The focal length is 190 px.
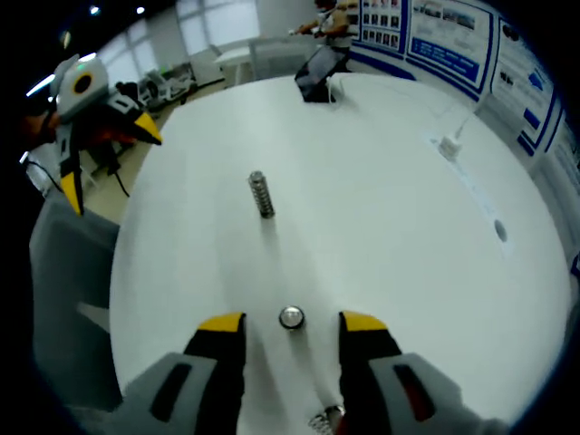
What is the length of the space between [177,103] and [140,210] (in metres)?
4.117

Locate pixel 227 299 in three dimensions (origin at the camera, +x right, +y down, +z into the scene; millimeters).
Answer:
(-60, 69, 160)

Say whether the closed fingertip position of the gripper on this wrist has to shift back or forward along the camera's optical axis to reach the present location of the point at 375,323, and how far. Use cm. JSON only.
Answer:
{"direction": "back", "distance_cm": 3.9}

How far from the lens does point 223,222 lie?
205 millimetres

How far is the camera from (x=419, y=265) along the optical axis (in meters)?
0.161

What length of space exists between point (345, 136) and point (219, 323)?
0.986 ft

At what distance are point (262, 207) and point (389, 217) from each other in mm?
138

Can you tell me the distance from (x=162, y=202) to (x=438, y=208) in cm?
38.2

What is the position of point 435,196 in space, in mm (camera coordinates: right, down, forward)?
(194, -39, 204)

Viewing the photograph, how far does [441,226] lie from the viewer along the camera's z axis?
18.1cm

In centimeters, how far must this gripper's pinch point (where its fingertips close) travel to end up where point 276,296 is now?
3.9

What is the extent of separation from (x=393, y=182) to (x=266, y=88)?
1.487ft

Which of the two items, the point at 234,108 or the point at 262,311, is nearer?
the point at 262,311

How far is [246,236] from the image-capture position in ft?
0.636

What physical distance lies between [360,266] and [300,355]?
0.097m

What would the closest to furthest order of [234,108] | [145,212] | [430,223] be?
[430,223] < [145,212] < [234,108]

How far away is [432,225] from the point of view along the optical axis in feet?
0.600

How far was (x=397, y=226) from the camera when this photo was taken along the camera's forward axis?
0.612 ft

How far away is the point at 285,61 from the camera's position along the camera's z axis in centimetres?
90.4

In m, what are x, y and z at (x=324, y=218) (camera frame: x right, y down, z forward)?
(0.033, -0.006, 0.198)

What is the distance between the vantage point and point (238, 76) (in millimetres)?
1343

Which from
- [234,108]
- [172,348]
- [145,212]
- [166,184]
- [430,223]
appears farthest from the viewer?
[234,108]

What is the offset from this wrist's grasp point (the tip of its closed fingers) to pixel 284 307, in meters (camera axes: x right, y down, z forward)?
(-0.012, 0.010, 0.029)

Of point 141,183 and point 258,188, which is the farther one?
point 141,183

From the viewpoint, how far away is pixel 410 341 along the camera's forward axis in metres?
0.124

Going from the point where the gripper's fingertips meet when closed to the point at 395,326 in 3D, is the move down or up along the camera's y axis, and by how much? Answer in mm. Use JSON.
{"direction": "down", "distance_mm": 29}

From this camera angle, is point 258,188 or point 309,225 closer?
point 258,188
